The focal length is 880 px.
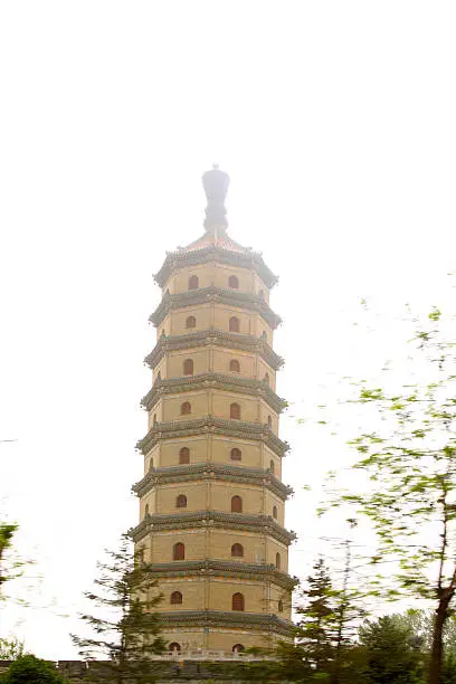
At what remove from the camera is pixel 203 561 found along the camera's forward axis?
38031 mm

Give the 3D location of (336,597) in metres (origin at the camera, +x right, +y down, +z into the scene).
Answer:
(1.55, 3.63, 12.56)

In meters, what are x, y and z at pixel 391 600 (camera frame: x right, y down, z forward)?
(2.16, 3.41, 11.63)

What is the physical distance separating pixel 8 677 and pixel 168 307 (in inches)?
875

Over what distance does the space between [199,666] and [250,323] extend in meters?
17.7

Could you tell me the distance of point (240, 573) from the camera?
126 feet

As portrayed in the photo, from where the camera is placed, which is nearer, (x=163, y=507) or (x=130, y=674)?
(x=130, y=674)

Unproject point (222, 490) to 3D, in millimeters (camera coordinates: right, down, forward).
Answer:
(-227, 6684, 39844)

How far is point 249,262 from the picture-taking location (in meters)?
45.0

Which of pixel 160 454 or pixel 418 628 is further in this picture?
pixel 418 628

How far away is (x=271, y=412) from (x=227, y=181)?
14.3 m

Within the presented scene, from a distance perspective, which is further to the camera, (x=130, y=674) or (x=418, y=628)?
(x=418, y=628)

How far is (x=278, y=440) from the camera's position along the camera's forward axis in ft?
142

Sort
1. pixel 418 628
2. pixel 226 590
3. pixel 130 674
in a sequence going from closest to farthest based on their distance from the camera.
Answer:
pixel 130 674, pixel 226 590, pixel 418 628

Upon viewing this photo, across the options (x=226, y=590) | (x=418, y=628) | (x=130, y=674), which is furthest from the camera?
(x=418, y=628)

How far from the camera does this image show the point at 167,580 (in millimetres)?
38438

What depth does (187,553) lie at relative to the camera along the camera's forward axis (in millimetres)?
38625

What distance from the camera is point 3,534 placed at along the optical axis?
13.3m

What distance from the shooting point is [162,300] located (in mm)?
45000

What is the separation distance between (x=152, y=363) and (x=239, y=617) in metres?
13.9

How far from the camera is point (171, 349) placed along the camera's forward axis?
43031mm

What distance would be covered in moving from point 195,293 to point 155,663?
2418cm

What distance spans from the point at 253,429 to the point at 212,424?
2.07 meters
